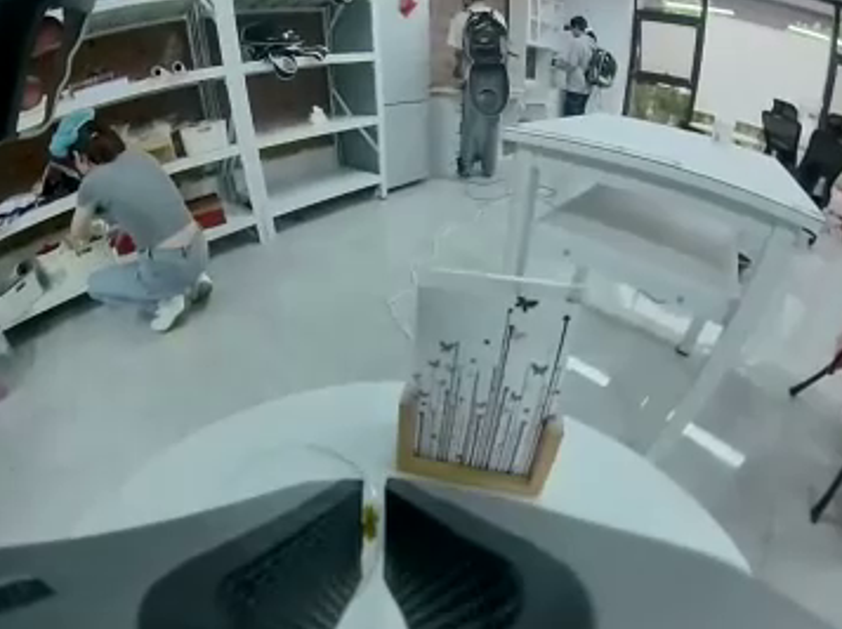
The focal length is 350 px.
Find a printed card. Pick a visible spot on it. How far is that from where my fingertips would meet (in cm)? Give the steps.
Where the fingertips would meet: pixel (353, 472), depth ≈ 10.7 cm
Printed card: pixel (487, 378), depth ≈ 20.3 cm
Ahead = object depth - fingertip depth = 20.3 - 10.7 = 9.6 cm
Right of the fingertips ≈ 7.4 cm
Down from the fingertips ≈ -1.0 cm
Straight-line distance = √(ahead² + right² + down²) = √(9.6² + 7.4² + (-1.0)²) = 12.2 cm
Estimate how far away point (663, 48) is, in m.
2.907
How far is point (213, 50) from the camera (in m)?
1.773
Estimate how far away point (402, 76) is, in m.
2.137
